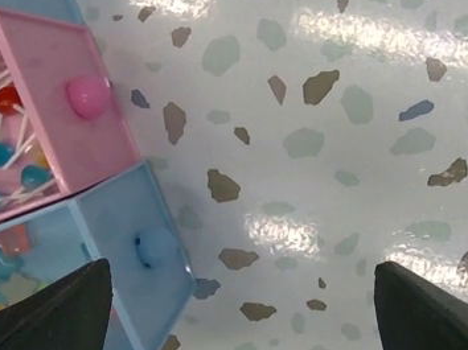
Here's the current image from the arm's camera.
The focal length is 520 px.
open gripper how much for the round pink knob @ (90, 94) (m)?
Around 0.018 m

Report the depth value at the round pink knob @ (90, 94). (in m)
Around 0.227 m

